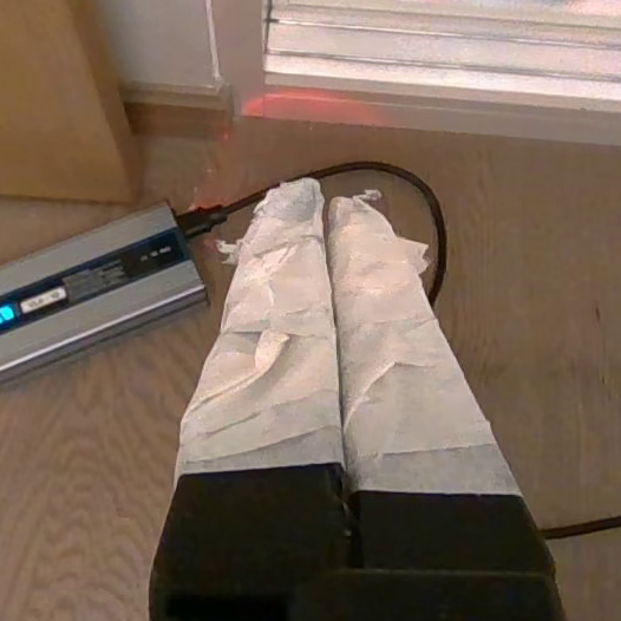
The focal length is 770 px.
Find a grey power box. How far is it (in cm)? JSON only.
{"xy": [82, 294], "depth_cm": 72.7}
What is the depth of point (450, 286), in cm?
77.1
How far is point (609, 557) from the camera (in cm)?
66.1
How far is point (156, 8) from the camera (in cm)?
70.9
